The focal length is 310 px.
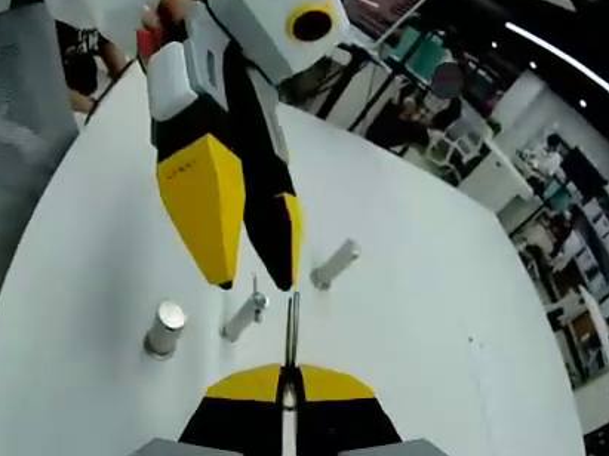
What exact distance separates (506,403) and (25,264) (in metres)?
0.653

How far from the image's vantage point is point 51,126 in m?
0.243

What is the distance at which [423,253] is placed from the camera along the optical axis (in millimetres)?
506

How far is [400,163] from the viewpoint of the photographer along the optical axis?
73.1cm

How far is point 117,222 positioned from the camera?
0.252 metres

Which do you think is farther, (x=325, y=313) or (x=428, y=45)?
(x=428, y=45)

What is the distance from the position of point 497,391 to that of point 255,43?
0.551 m

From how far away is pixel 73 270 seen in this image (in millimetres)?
201

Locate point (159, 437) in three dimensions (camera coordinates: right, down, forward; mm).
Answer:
(-95, 144, 162)

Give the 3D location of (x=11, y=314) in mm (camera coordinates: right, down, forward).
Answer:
(-212, 65, 147)

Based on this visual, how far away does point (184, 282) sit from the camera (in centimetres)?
25.5

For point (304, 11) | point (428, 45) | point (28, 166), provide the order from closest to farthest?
point (304, 11) → point (28, 166) → point (428, 45)

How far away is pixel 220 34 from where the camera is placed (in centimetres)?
12.8

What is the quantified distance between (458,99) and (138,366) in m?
2.568

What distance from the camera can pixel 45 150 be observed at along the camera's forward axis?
24.2 cm

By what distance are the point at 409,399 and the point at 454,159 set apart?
340.8 centimetres

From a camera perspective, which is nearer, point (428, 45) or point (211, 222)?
point (211, 222)

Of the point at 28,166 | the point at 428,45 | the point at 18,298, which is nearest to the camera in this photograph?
the point at 18,298

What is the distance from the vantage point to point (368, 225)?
46.8cm

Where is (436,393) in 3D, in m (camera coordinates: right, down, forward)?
(0.165, 0.200, 0.322)

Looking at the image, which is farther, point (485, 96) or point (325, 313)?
point (485, 96)

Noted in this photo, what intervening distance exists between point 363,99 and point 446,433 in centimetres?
199.9

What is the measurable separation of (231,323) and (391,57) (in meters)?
2.000
